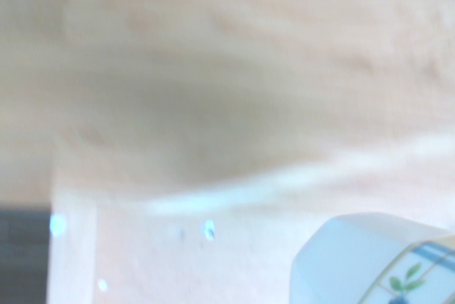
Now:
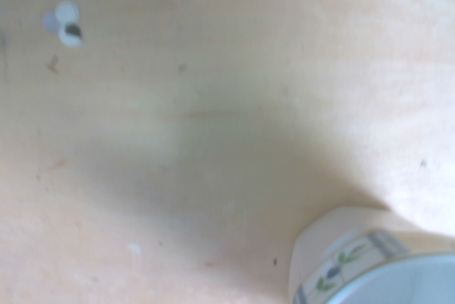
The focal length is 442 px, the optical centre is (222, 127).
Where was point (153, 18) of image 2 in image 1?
[241, 228]
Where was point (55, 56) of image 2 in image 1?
[202, 241]
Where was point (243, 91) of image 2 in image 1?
[275, 258]
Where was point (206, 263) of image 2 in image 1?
out of view
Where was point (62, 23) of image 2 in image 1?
[207, 228]
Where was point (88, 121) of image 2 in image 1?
[212, 267]
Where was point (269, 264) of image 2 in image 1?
out of view
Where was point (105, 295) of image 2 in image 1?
out of view
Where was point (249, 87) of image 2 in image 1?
[277, 257]
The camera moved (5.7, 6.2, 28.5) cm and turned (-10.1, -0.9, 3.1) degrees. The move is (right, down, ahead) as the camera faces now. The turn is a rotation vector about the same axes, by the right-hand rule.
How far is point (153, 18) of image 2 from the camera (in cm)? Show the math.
Same point in image 1: (241, 228)
Lens distortion: small
Corrected for the turn = (241, 228) rotated by (10.1, 0.9, -3.1) degrees = (251, 147)
Shift in y = 147 - 18 = 129 px
Pixels from centre = 147 - 127 = 20 px
Depth = (focal length * move down - pixels from centre * move ahead) / shift = (442 * 6.2 - 20 * 28.5) / 129 = (2740.4 - 570) / 129 = 2170.4 / 129 = 16.8 cm
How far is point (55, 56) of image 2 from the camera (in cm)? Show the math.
Same point in image 1: (202, 241)
Lens distortion: small
Corrected for the turn = (202, 241) rotated by (10.1, 0.9, -3.1) degrees = (213, 161)
Shift in x = 213 - 55 = 158 px
Pixels from centre = 213 - 222 = -9 px
Depth = (focal length * move right - pixels from centre * move ahead) / shift = (442 * 5.7 - (-9) * 28.5) / 158 = (2519.4 - (-256.5)) / 158 = 2775.9 / 158 = 17.6 cm
